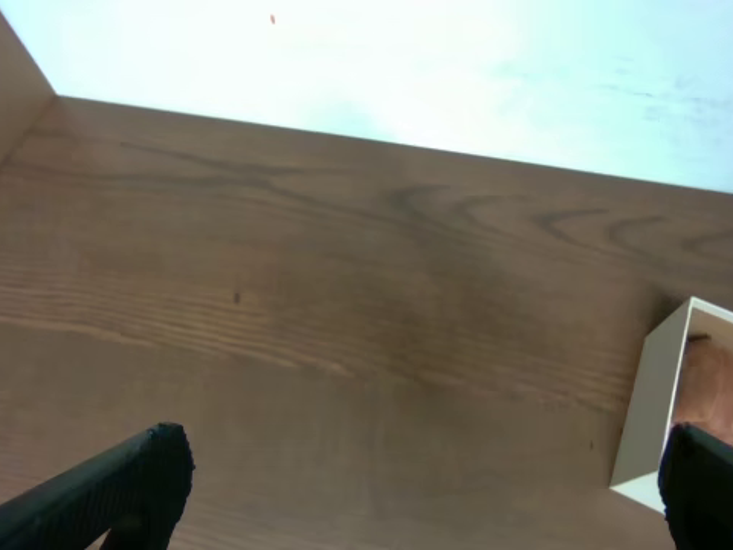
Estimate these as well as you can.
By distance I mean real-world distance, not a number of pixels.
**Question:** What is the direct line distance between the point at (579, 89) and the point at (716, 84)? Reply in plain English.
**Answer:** As the crow flies, the point at (579, 89) to the point at (716, 84) is 15.5 cm.

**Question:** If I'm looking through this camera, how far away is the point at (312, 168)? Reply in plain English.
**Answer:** Relative to the camera, the point at (312, 168) sits at a depth of 69.6 cm.

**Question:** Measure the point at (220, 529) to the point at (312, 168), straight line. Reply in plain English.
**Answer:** The straight-line distance between the point at (220, 529) and the point at (312, 168) is 44.8 cm.

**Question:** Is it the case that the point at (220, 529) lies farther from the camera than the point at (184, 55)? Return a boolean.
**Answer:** false

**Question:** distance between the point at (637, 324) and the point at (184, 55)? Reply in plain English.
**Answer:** Measured in 3D, the distance from the point at (637, 324) to the point at (184, 55) is 66.6 cm.

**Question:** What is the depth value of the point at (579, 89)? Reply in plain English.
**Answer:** From the viewpoint of this photo, the point at (579, 89) is 58.3 cm away.

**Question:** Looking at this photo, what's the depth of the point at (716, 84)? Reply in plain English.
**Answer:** In camera coordinates, the point at (716, 84) has a depth of 53.7 cm.

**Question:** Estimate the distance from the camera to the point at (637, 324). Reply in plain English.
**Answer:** Along the camera's viewing axis, the point at (637, 324) is 56.6 cm out.

